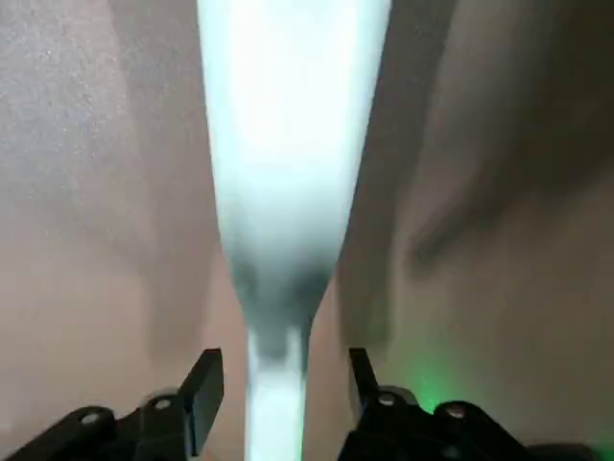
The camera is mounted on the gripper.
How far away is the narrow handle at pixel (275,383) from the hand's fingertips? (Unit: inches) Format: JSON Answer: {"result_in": 0.8}
